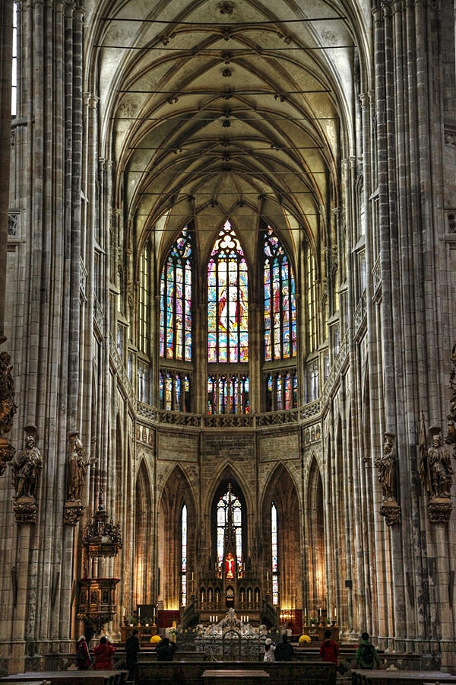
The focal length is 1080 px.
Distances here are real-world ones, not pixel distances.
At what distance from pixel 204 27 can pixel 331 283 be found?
42.6ft

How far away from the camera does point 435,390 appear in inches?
1036

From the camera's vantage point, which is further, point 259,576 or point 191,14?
point 259,576

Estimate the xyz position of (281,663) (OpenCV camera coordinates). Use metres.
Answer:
(1.25, 7.45, 25.08)

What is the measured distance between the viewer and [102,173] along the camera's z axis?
40.4 m

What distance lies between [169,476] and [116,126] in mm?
17742

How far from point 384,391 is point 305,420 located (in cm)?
2315

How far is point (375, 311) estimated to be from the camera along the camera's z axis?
105 feet

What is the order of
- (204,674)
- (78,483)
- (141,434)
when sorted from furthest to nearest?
1. (141,434)
2. (78,483)
3. (204,674)

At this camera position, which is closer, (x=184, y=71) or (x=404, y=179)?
(x=404, y=179)

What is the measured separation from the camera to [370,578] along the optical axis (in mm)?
34656

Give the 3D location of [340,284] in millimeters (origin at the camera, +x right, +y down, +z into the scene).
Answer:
(4538, -2354, 43625)

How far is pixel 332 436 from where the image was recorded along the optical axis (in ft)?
151

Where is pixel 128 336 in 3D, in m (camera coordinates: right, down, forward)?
(-4.40, -0.28, 47.50)

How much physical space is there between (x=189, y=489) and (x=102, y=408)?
15.8m

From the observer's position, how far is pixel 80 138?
99.5 ft

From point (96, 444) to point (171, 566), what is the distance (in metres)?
17.7

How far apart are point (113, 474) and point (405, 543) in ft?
55.7

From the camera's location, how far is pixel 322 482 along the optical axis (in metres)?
48.7

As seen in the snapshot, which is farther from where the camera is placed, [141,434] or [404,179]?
[141,434]

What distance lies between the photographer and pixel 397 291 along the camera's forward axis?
92.0 ft

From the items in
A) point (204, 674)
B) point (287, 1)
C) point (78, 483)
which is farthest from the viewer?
point (287, 1)

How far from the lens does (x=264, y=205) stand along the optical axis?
55.2m
